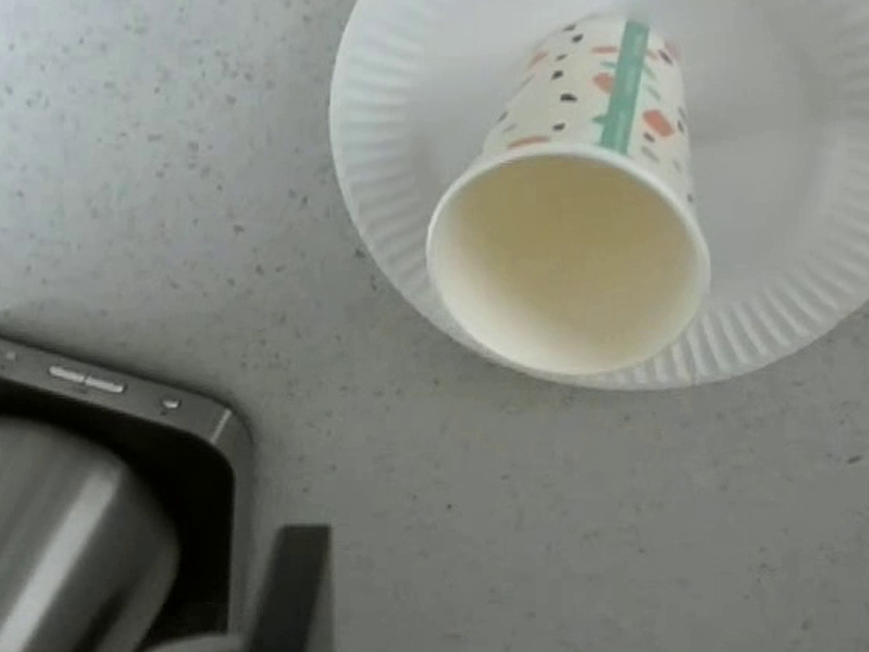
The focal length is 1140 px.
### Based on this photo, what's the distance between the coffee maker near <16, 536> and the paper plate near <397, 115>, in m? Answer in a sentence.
The coffee maker near <16, 536> and the paper plate near <397, 115> are 0.262 m apart.

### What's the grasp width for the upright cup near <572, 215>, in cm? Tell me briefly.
The upright cup near <572, 215> measures 7.8 cm across.

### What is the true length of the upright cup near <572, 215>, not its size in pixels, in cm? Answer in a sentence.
Physically, the upright cup near <572, 215> is about 11.7 cm in length.

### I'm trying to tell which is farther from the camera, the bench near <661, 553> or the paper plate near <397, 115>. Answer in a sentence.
For the bench near <661, 553> versus the paper plate near <397, 115>, the deeper object is the bench.

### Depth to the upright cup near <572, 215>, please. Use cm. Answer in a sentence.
The upright cup near <572, 215> appears at a camera distance of 33.2 cm.

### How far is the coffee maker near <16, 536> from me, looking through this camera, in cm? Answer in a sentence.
The camera sees the coffee maker near <16, 536> at a depth of 52.9 cm.

